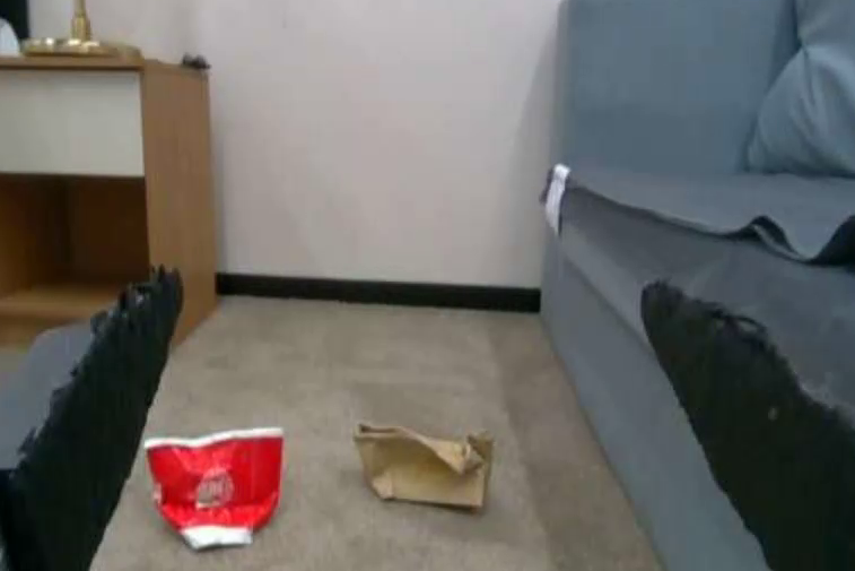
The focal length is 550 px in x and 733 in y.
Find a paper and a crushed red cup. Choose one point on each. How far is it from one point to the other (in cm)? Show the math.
Paper: pixel (412, 467), depth ≈ 73.4 cm
Crushed red cup: pixel (216, 481), depth ≈ 66.9 cm
Difference in the image plane ≈ 24.5 cm
Depth difference = 73.4 − 66.9 = 6.5 cm
Distance = √(difference in the image plane² + depth difference²) = √(24.5² + 6.5²) = 25.3 cm
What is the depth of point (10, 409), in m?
0.075
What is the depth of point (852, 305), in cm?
33.7
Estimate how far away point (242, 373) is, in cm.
106.6
